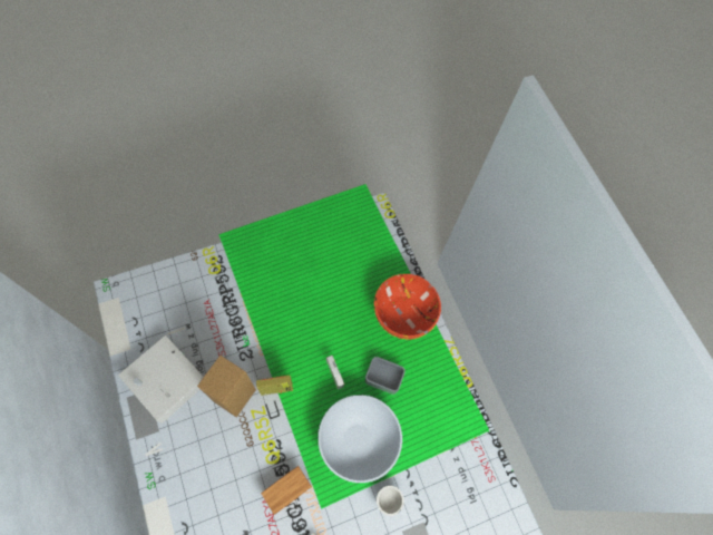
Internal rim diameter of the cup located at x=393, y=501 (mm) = 41
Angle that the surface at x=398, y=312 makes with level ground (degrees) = 0
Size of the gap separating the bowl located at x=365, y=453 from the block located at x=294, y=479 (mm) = 42
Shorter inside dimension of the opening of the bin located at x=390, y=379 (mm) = 46
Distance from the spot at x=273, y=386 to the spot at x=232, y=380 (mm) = 107
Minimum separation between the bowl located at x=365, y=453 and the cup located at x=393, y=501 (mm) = 23
